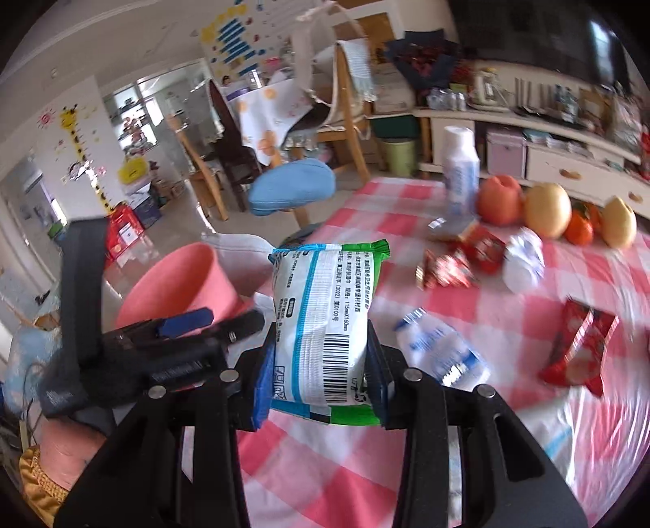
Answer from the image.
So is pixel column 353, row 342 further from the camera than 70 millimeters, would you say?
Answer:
Yes
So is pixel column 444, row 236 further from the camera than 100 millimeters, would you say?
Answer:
Yes
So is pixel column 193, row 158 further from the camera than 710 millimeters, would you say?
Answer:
Yes
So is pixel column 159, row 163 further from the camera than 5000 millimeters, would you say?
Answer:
No
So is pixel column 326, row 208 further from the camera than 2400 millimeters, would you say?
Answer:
No
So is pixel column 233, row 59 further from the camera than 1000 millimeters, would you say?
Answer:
Yes
